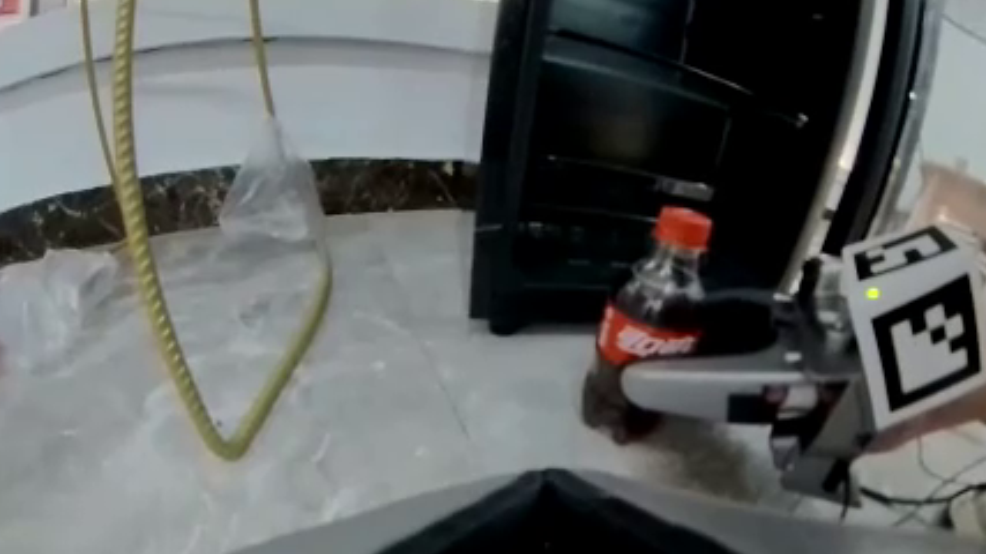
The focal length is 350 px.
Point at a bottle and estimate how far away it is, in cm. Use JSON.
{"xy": [652, 315], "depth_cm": 18.3}
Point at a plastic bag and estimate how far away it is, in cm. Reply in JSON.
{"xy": [273, 192], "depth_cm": 39.9}
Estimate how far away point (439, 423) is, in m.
0.228
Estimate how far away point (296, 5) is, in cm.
36.9
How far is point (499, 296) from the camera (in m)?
0.295
